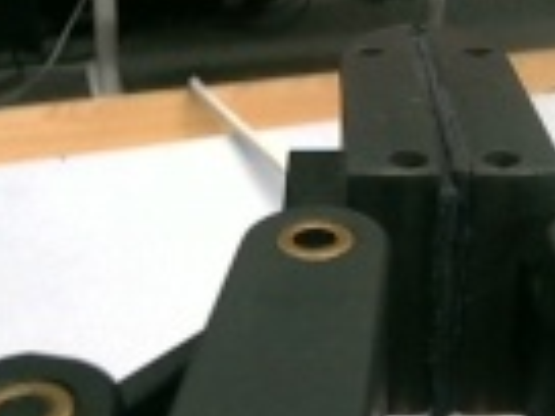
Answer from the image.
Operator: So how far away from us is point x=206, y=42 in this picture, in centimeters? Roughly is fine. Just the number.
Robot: 224
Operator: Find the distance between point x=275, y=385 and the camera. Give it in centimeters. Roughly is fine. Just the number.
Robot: 6
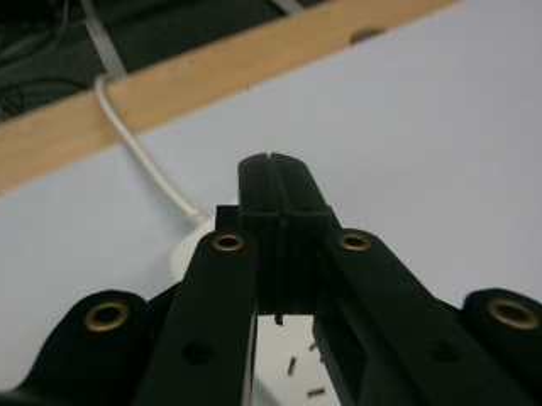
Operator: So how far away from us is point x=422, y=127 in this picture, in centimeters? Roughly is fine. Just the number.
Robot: 28
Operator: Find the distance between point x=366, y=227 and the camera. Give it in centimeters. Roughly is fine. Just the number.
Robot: 23
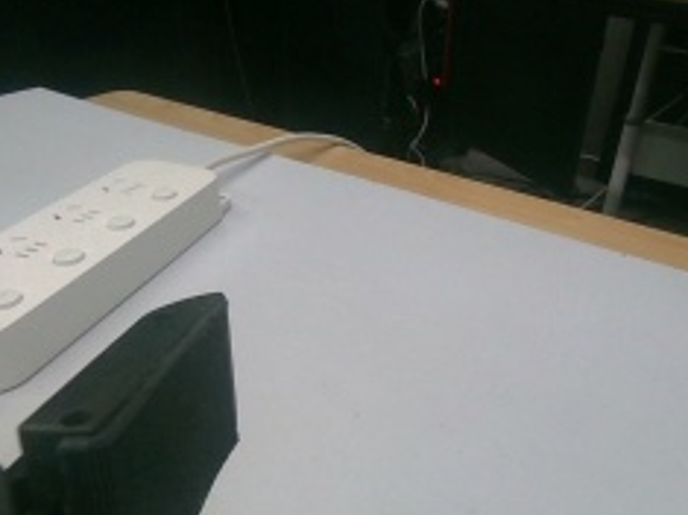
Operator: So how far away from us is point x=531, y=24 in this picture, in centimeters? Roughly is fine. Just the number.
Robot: 194
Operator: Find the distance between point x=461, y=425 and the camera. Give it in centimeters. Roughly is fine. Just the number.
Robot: 28
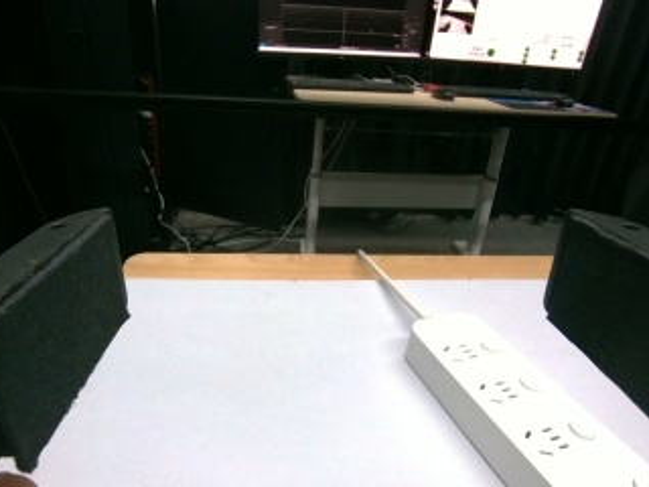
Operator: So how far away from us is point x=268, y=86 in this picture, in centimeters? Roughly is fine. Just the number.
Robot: 180
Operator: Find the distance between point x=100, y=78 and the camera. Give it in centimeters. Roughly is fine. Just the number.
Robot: 129
